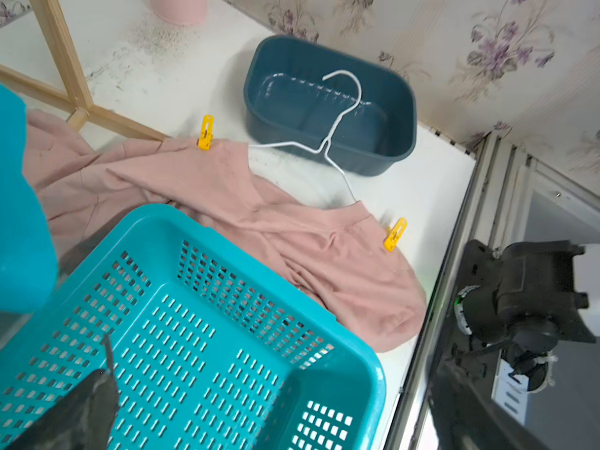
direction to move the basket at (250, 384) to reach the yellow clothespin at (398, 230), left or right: right
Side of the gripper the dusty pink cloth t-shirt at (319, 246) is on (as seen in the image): right
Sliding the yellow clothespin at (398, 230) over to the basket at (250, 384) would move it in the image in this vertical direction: down.
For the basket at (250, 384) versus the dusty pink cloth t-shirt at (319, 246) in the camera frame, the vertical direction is down.
